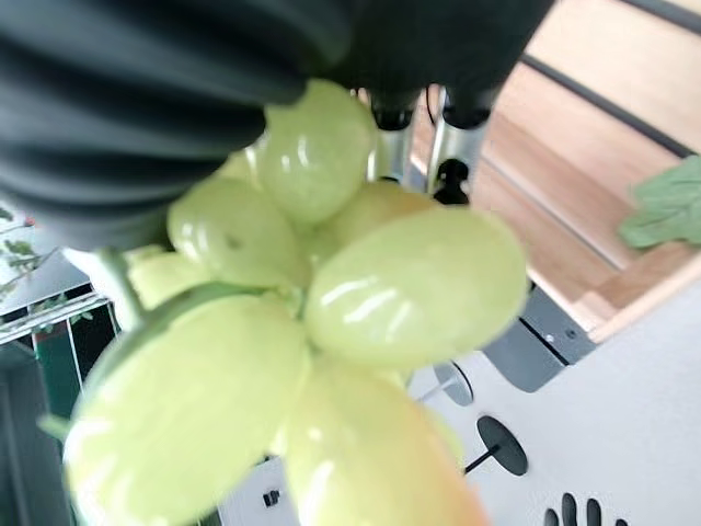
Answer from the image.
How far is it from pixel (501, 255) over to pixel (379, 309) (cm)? 3.0
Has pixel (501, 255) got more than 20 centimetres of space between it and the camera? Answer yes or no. No.
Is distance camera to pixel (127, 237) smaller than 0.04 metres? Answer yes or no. No.
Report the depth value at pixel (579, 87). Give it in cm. 32.4
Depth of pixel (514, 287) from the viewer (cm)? 7.7
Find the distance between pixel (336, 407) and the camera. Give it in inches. 2.8
